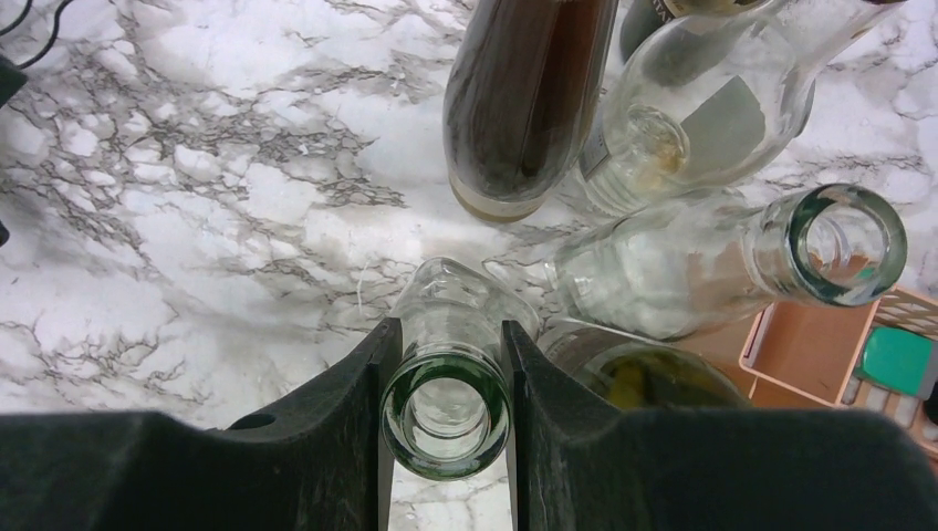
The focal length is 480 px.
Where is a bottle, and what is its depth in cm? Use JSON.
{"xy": [525, 77], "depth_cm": 15.8}
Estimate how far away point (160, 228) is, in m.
0.37
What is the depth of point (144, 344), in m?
0.36
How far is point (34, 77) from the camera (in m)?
0.37
